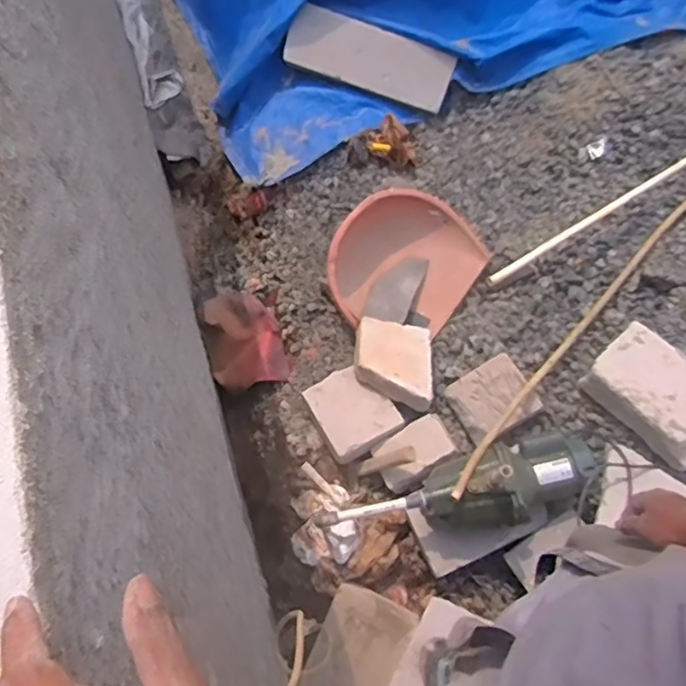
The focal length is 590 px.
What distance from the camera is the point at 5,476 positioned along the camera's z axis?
330 millimetres

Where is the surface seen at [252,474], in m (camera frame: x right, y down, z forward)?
(-0.237, 0.343, 1.547)

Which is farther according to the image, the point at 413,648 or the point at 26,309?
the point at 413,648

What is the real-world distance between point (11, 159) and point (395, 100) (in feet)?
5.365

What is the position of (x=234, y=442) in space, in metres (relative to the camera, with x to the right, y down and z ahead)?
(-0.295, 0.270, 1.612)

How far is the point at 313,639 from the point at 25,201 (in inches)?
45.17

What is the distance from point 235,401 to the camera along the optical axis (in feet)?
5.477

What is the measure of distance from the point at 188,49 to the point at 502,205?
126.6cm

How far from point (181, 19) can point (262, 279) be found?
1.078 m

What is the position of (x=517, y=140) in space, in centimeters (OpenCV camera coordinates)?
(51.7, -60.0, 175.9)

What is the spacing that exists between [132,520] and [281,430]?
1054mm

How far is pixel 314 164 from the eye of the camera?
183.8cm

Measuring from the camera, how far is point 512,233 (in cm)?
164.2

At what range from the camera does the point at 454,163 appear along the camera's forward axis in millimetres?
1827

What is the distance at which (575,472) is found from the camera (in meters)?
1.211

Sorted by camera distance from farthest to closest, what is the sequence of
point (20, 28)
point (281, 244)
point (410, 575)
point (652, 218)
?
point (281, 244) > point (652, 218) > point (410, 575) > point (20, 28)

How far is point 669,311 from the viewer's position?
4.727ft

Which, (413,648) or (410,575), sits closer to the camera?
(413,648)

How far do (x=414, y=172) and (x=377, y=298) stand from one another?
47.2cm

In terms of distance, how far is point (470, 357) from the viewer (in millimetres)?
1536

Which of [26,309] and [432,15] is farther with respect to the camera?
[432,15]

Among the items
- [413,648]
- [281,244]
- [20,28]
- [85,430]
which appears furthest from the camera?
[281,244]

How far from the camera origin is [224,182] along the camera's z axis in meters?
2.014
